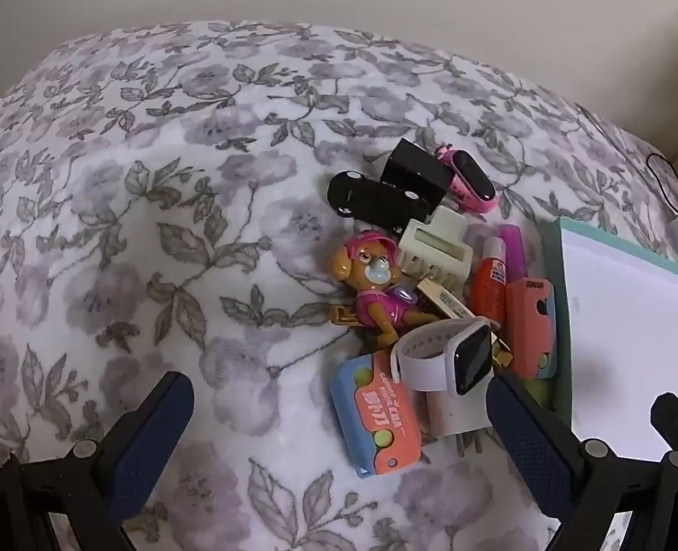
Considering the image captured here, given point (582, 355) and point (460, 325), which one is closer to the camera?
point (460, 325)

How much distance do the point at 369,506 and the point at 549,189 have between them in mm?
320

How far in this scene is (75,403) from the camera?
176mm

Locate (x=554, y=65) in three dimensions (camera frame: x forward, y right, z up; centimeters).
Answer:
(39.5, 34.1, 33.3)

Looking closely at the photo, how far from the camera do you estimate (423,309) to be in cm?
22.3

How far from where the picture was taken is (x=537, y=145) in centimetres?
33.4

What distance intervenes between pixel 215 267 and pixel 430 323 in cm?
14.9

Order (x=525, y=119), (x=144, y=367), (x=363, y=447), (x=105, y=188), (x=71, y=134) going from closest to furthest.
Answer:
(x=363, y=447) < (x=144, y=367) < (x=105, y=188) < (x=71, y=134) < (x=525, y=119)

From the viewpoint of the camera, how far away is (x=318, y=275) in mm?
238

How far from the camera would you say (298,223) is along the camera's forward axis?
257 millimetres

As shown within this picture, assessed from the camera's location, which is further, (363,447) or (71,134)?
(71,134)

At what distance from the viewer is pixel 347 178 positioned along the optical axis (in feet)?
0.789

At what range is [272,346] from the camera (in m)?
0.213

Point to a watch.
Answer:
(452, 355)

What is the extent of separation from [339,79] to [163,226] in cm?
25.4

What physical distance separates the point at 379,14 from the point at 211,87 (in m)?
0.273

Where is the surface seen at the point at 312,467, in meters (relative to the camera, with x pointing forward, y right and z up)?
(0.180, -0.015, -0.112)

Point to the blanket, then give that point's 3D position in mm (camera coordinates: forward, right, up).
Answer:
(113, 227), at (241, -187, 40)

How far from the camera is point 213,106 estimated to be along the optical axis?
1.045 feet
